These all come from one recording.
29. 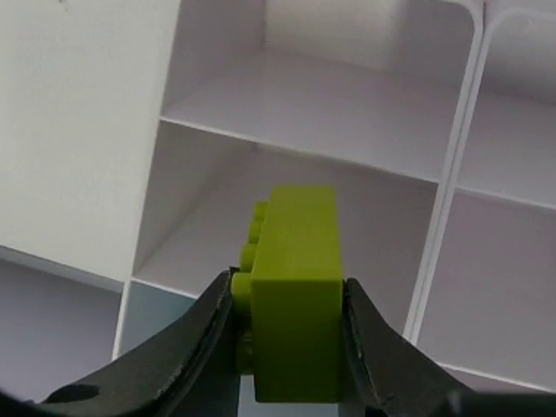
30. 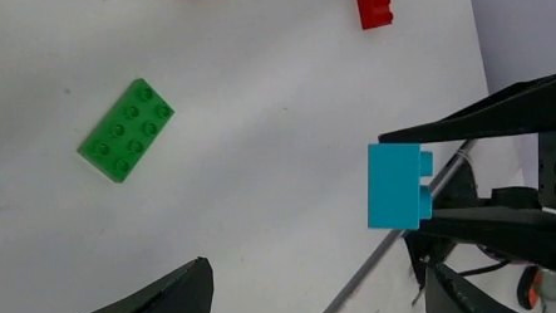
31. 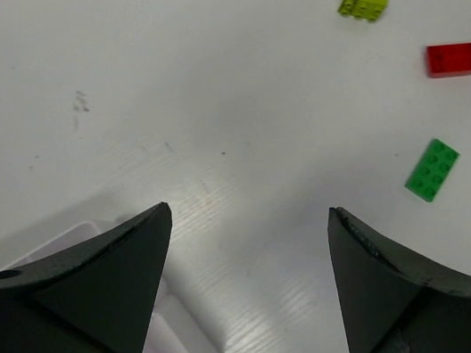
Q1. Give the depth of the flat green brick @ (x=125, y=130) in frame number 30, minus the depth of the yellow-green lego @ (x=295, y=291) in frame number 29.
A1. 191 millimetres

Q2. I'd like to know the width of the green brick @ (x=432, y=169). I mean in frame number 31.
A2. 34 millimetres

